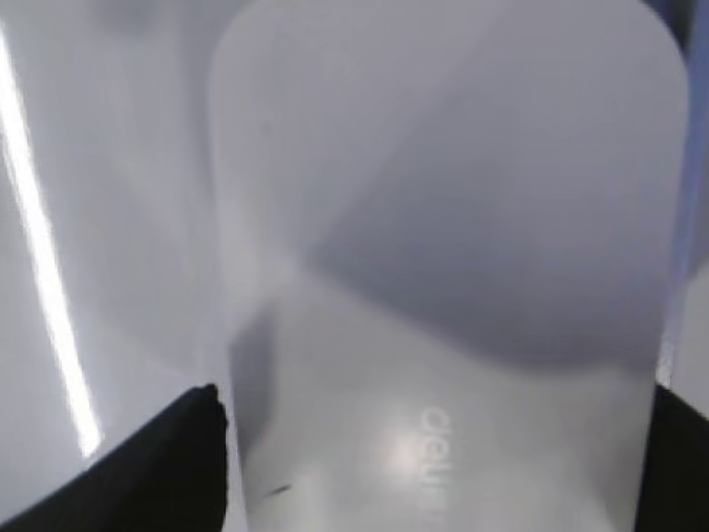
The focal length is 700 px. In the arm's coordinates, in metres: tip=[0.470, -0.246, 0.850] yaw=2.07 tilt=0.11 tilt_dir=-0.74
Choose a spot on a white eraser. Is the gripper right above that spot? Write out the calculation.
White eraser: pixel (443, 319)
Going straight down, the gripper lands at: (418, 428)
Error right in the image ~ 0.005 m
Error up in the image ~ 0.029 m
Image right, in the arm's axes = (cos(yaw), sin(yaw)) = (cos(2.07), sin(2.07)) = (-0.479, 0.878)
Image up, in the arm's axes = (-sin(yaw), cos(yaw)) = (-0.878, -0.479)
Move = error right * image right + error up * image up = 0.005 * (-0.479, 0.878) + 0.029 * (-0.878, -0.479) = (-0.028, -0.010) m
Goal = tip + move = (0.470, -0.246) + (-0.028, -0.010) = (0.442, -0.256) m
Distance to move = sqrt((-0.028)**2 + (-0.010)**2) = 0.030 m
Lined up (within 0.02 m)? 0.030 >= 0.02, so no
